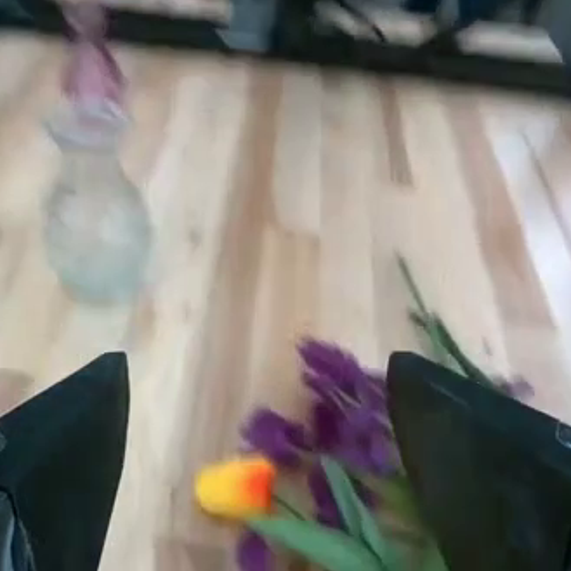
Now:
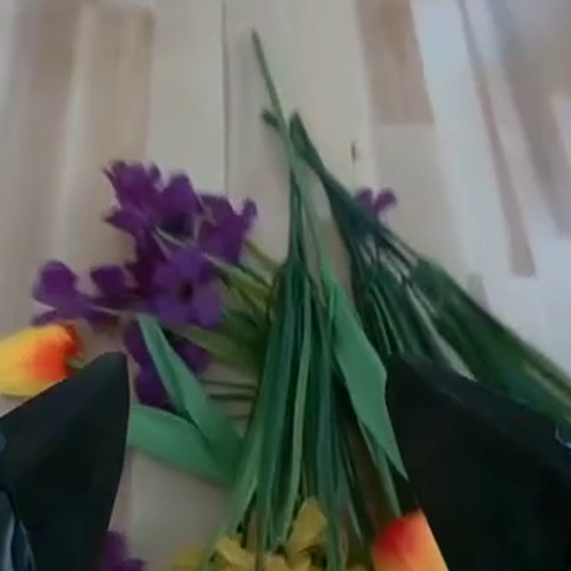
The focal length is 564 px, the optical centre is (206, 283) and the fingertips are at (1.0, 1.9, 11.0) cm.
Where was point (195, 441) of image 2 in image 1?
out of view
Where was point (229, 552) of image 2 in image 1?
out of view
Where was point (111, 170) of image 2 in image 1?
[301, 344]
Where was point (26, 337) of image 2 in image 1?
[234, 466]
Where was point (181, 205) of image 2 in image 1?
[352, 375]
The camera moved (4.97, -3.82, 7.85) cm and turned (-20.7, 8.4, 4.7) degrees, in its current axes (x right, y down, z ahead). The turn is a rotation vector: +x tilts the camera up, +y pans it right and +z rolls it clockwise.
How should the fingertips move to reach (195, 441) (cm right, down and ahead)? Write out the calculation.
Same point in image 1: out of view, so can't triangulate
Depth ≈ 23.2 cm
Right of the camera = (x - centre x) · depth / focal length = (195 - 206) · 23.2 / 564 = -0.5 cm
Down from the camera = (y - centre y) · depth / focal length = (441 - 283) · 23.2 / 564 = 6.5 cm
Offset = (right, down, depth) - fingertips = (-0.5, 6.5, 23.2) - (1.0, 1.9, 11.0) = (-1.5, 4.6, 12.2) cm
Between the fingers? no
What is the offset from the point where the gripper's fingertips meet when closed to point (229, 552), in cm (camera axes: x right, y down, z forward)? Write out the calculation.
Same point in image 1: out of view, so can't triangulate
Depth ≈ 22.2 cm
Right of the camera = (x - centre x) · depth / focal length = (229 - 206) · 22.2 / 564 = 0.9 cm
Down from the camera = (y - centre y) · depth / focal length = (552 - 283) · 22.2 / 564 = 10.6 cm
Offset = (right, down, depth) - fingertips = (0.9, 10.6, 22.2) - (1.0, 1.9, 11.0) = (-0.1, 8.7, 11.2) cm
Between the fingers? no
